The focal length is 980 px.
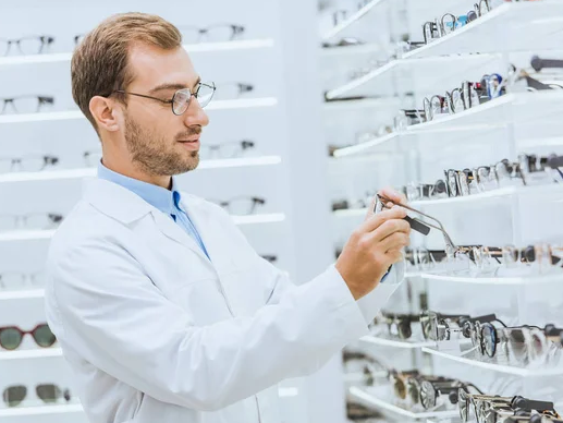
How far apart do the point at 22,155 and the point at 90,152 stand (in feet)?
1.63

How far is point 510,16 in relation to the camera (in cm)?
304

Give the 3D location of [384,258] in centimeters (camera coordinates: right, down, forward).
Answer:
(22, 10, 205)

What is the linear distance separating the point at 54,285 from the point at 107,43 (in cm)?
65

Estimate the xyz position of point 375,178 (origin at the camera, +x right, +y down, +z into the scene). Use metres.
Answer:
(0.49, -0.18, 5.17)

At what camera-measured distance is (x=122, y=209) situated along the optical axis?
2488 mm

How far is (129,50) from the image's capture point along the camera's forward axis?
100 inches

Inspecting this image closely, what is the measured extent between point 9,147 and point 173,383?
4.71 metres

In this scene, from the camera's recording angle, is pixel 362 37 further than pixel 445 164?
Yes

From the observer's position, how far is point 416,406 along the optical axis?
4570mm

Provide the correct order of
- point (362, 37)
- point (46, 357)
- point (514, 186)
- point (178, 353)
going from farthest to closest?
point (46, 357), point (362, 37), point (514, 186), point (178, 353)

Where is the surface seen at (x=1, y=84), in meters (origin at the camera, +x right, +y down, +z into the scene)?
(-1.85, -0.84, 6.51)

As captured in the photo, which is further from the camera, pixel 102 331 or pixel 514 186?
pixel 514 186

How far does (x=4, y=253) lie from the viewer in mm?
6453

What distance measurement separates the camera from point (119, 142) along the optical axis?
2.58 metres

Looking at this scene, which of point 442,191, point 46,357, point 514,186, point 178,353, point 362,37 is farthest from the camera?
point 46,357

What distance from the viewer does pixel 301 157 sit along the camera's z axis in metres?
5.76

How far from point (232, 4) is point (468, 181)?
3.42 m

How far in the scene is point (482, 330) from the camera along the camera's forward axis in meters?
3.38

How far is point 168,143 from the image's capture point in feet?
8.18

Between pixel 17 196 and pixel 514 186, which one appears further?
pixel 17 196

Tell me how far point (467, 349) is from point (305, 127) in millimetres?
2478

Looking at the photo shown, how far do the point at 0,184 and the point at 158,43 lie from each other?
167 inches
